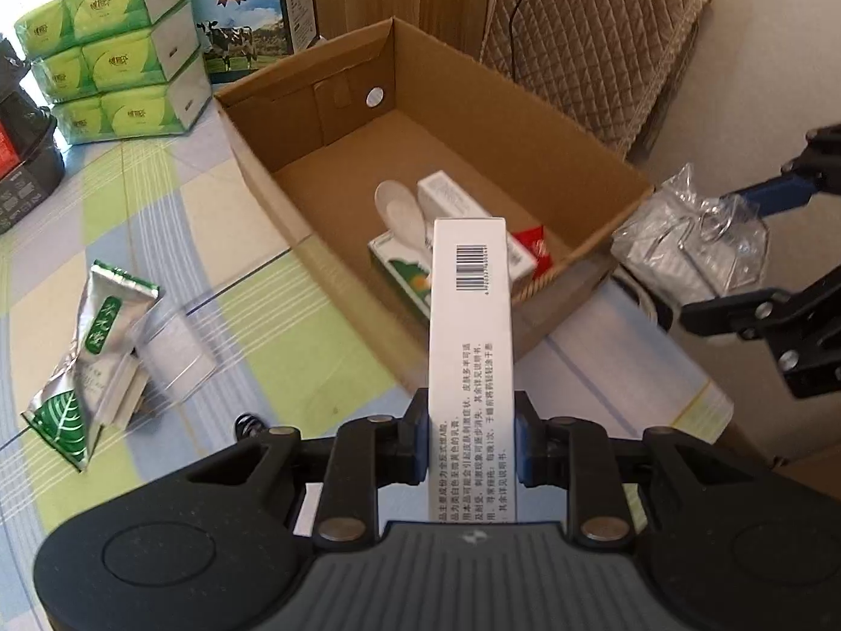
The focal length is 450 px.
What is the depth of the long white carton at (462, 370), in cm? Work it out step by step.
Real size ≈ 2.6 cm
Edge pixels: (428, 371), (512, 369)
Size in pixels = √((512 - 428)² + (371 - 369)²) = 84 px
Distance from the camera = focal length × real size / size in pixels = 450 × 2.6 / 84 = 13.9 cm
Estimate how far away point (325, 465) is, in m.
0.092
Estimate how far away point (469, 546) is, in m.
0.056
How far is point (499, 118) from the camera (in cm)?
39.8
